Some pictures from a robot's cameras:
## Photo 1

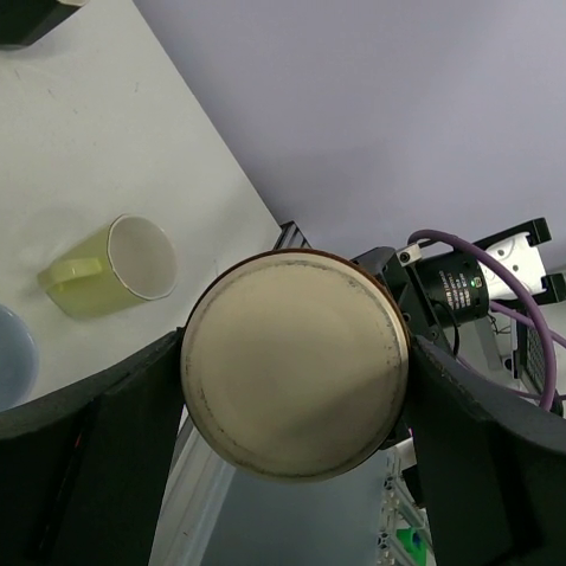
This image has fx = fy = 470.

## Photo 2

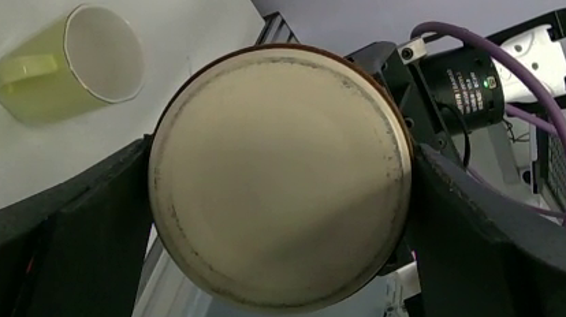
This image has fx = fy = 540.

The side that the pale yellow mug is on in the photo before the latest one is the left.
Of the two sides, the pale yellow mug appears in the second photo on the left.
